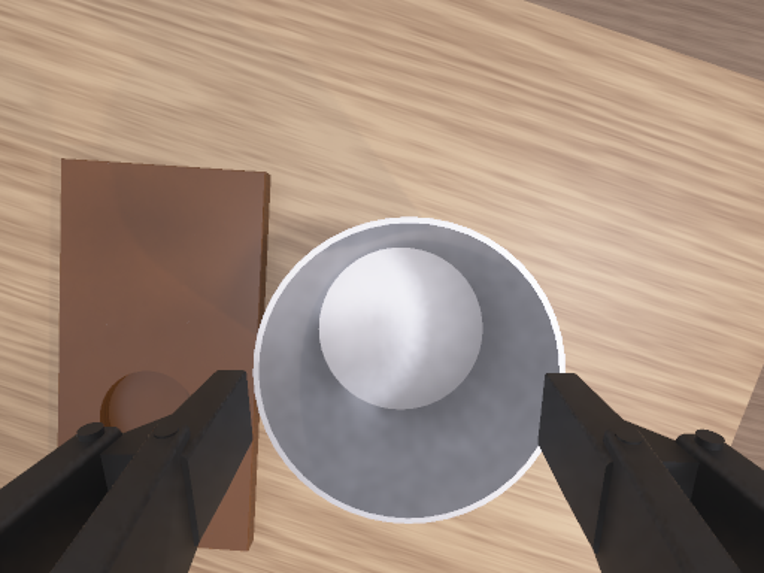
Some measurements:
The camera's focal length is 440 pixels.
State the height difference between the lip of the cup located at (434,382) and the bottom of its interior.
81 mm
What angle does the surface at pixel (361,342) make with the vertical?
90 deg
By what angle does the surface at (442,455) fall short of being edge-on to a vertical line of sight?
5 deg
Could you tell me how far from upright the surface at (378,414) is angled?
6 deg
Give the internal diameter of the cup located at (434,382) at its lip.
94 mm
